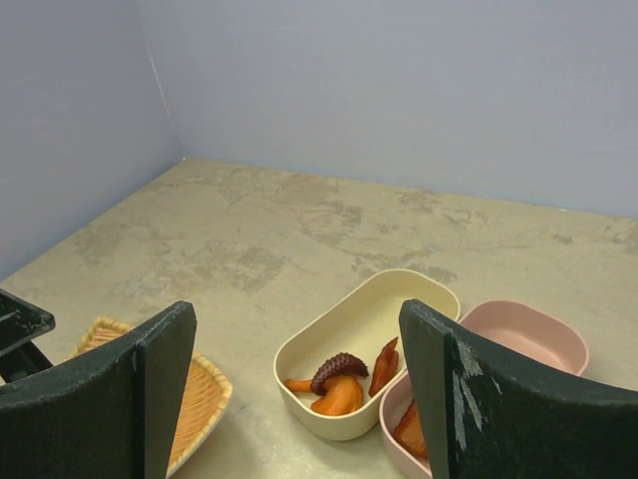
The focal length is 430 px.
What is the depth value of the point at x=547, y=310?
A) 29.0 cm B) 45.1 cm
B) 45.1 cm

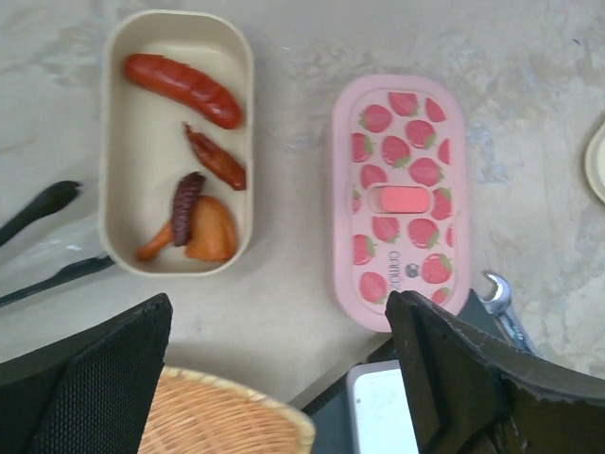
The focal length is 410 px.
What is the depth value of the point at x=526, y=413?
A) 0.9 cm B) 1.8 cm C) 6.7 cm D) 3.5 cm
C) 6.7 cm

